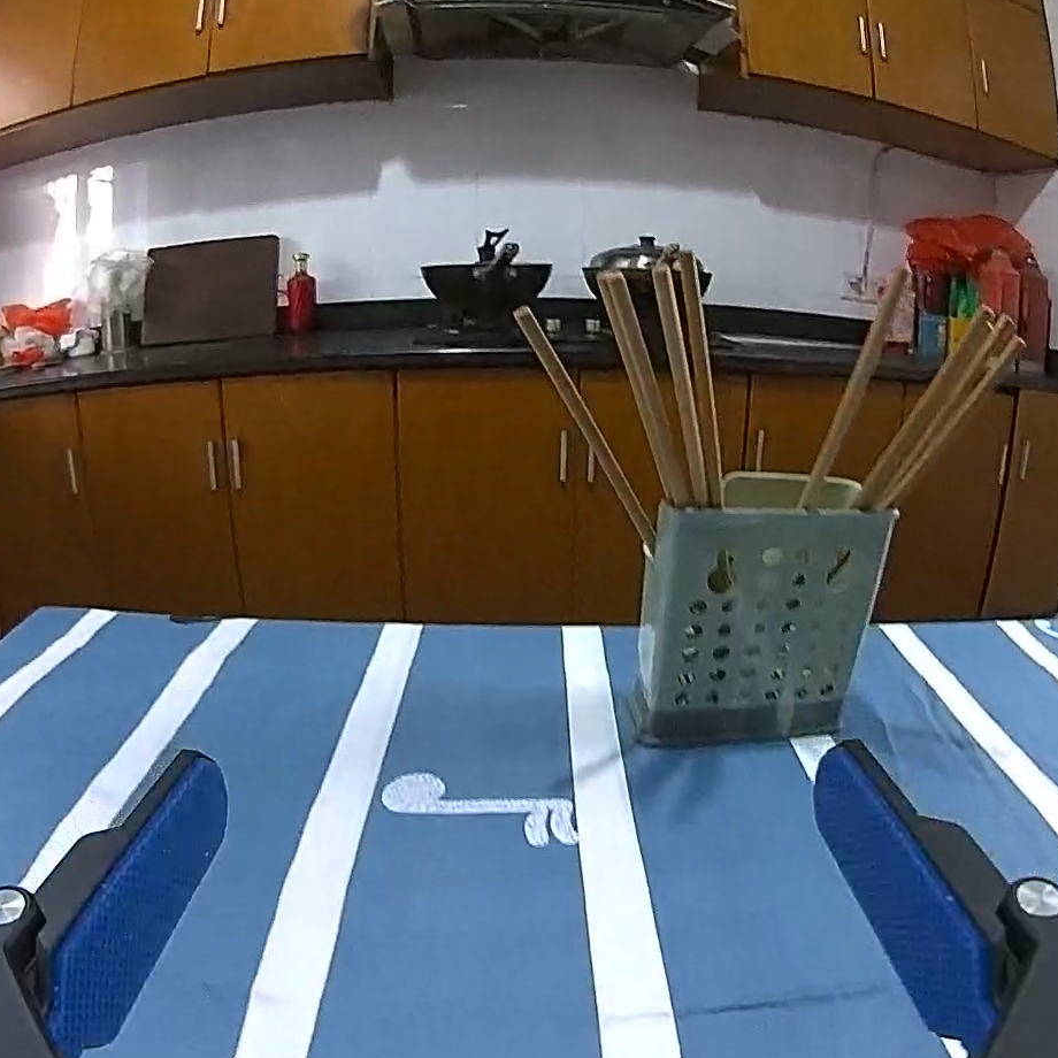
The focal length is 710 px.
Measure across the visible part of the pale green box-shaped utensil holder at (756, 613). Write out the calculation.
True size ≈ 15.5 cm
Edges: (751, 739), (777, 472)
Apparent size = √((777 - 751)² + (739 - 472)²) = 268 px
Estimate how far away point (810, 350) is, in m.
1.693
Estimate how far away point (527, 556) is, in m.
1.550
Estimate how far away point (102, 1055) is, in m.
0.173
